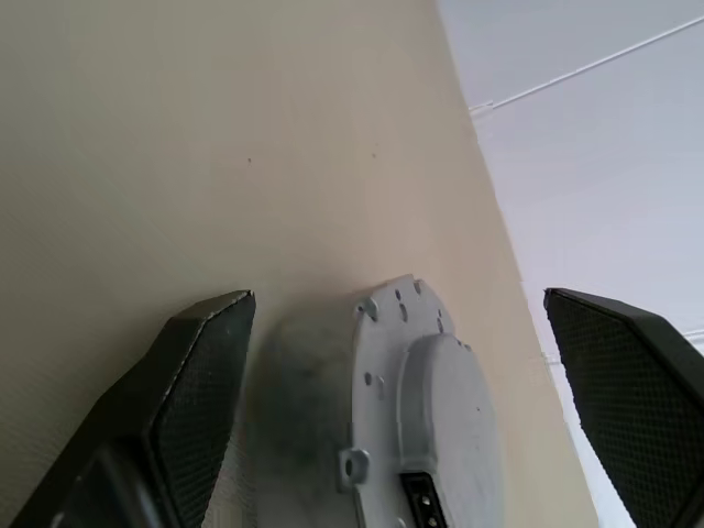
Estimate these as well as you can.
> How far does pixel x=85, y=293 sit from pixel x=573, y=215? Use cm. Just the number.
55.4
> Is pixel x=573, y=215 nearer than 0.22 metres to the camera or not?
no
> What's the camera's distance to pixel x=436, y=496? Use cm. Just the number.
9.0
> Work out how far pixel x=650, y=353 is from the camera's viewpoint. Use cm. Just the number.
6.6
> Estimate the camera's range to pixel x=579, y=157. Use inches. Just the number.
20.1
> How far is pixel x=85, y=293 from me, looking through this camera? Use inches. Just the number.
3.0
